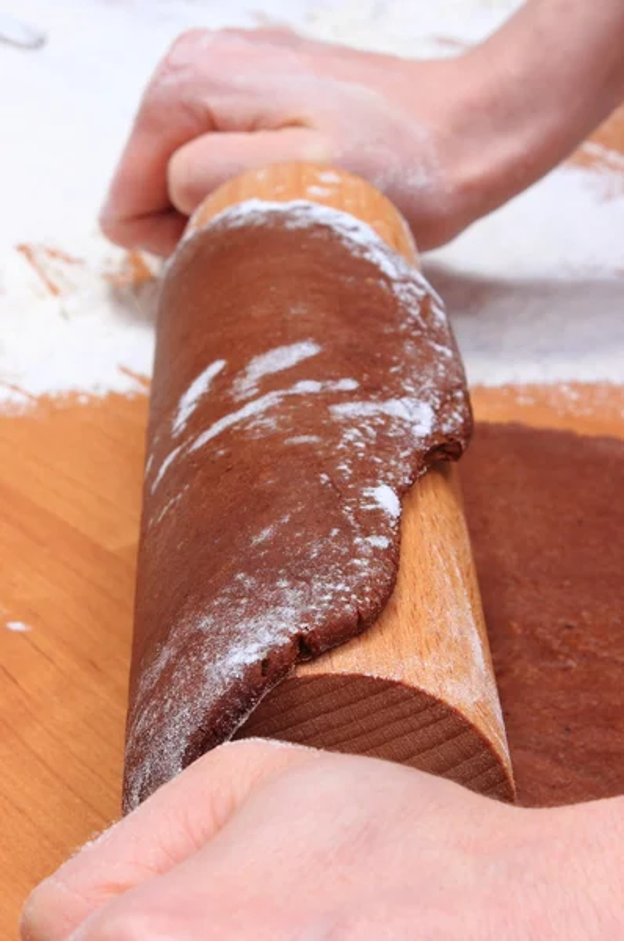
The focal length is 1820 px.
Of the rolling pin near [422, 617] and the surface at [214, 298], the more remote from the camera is the surface at [214, 298].
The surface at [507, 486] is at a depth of 614 mm.
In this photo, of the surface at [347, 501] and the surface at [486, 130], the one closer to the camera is the surface at [347, 501].
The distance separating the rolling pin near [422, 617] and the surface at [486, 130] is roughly 276 mm.
